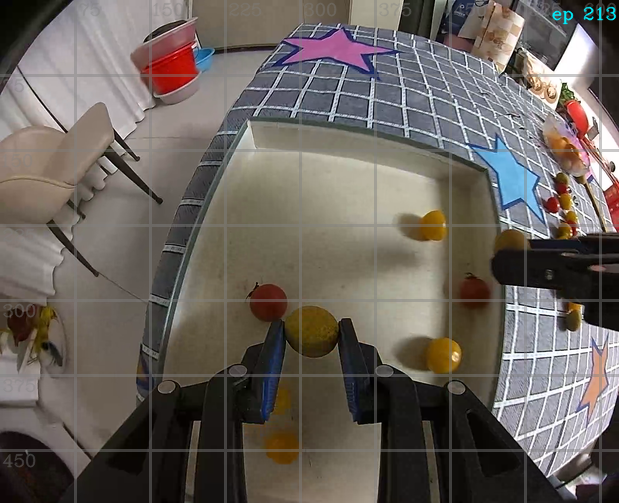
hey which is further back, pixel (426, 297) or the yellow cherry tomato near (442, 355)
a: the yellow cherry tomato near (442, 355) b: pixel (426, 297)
b
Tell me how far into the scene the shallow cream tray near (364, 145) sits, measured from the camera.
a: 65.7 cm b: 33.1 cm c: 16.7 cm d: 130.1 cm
c
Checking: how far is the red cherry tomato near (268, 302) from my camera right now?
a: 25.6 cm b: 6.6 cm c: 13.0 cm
c
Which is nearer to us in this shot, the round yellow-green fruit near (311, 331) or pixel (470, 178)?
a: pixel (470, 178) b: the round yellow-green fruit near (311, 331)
b
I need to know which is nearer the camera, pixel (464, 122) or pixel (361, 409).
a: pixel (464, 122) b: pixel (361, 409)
b
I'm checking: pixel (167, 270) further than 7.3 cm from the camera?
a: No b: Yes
b
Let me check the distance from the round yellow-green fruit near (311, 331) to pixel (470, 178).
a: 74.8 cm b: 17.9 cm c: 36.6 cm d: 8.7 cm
b
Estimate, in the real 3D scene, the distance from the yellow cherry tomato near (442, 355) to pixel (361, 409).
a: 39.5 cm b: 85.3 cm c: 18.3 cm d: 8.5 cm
d
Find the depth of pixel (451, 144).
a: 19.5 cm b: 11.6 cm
a
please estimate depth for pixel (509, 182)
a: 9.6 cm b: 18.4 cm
b
